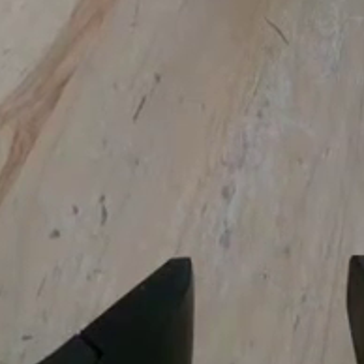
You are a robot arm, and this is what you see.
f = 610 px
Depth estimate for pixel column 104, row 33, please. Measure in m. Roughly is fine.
About 0.19 metres.
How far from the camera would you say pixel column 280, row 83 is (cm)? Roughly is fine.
About 21 centimetres.
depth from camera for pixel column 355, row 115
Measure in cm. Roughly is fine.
About 21 centimetres.
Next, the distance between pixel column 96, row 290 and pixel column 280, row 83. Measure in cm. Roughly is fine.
About 10 centimetres.
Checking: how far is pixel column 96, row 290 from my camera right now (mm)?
About 152 millimetres.
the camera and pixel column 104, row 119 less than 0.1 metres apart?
No.
